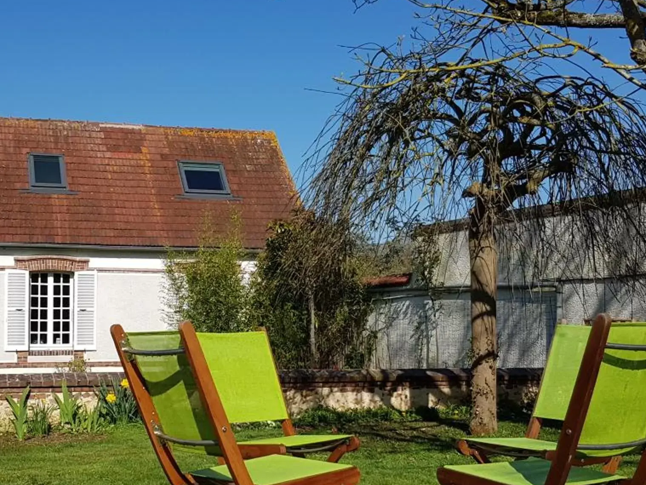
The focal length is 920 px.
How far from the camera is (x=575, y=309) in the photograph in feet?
47.3

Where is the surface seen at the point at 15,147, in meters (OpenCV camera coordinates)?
(-6.60, -2.04, 19.60)

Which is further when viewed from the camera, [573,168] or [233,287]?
[233,287]

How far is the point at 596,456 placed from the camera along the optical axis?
13.6 feet

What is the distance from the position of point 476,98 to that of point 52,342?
39.3ft

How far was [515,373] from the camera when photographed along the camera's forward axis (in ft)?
40.5

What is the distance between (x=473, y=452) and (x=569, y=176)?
447cm

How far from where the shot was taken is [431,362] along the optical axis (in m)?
16.8

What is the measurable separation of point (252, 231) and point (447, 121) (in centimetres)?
1078

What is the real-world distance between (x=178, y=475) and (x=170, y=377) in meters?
0.54

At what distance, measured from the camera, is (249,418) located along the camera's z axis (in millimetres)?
5047

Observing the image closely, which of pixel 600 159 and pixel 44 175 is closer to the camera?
pixel 600 159

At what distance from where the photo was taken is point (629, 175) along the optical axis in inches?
342

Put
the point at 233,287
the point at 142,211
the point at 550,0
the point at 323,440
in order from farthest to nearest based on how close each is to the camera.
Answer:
the point at 142,211, the point at 233,287, the point at 550,0, the point at 323,440

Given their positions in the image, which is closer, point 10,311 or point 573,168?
point 573,168

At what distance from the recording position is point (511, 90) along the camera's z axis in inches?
339

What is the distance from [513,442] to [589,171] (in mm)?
4449

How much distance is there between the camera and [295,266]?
34.1ft

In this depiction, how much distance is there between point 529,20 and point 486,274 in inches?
114

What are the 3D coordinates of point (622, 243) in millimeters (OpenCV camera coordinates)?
(2958, 25, 9396)

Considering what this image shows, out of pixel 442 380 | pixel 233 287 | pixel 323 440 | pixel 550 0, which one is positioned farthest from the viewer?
pixel 233 287

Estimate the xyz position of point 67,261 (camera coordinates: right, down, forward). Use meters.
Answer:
(-5.06, 0.38, 18.03)

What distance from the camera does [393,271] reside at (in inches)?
919
